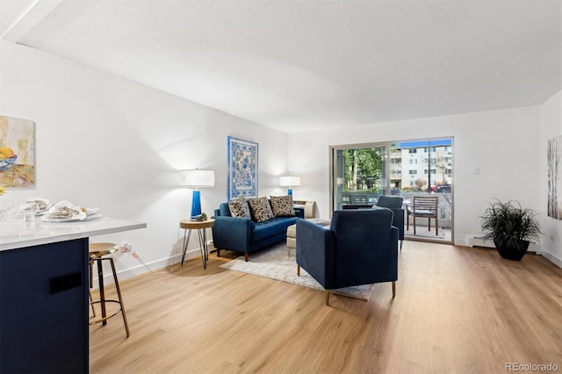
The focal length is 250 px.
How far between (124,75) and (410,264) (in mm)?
4444

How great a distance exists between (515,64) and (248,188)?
13.7 feet

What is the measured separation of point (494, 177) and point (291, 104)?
12.3ft

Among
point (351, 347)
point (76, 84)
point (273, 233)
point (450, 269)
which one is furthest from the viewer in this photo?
point (273, 233)

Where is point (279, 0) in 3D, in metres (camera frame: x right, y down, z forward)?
(-0.01, -1.29, 1.76)

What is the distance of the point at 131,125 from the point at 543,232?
20.5ft

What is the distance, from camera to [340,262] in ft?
7.76

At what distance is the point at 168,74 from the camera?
116 inches

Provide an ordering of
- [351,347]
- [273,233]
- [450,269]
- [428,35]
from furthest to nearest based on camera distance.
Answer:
[273,233]
[450,269]
[428,35]
[351,347]

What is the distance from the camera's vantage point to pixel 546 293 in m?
2.62

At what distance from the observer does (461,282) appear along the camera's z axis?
2.96 m

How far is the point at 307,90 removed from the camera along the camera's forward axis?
3490 mm

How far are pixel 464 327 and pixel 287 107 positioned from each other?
3.59 m

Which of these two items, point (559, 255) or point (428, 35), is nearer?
point (428, 35)

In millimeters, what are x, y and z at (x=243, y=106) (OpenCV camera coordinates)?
(-615, -1324, 4195)

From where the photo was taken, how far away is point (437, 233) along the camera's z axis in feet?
16.9

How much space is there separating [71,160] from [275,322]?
2.59 metres

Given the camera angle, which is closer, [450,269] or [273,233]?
[450,269]

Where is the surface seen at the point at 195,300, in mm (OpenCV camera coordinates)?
(-842, 1118, 2502)

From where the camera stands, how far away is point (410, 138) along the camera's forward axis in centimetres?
505

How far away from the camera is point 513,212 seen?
4031 millimetres

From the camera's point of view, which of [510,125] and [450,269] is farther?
[510,125]

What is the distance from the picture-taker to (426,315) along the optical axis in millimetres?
2205
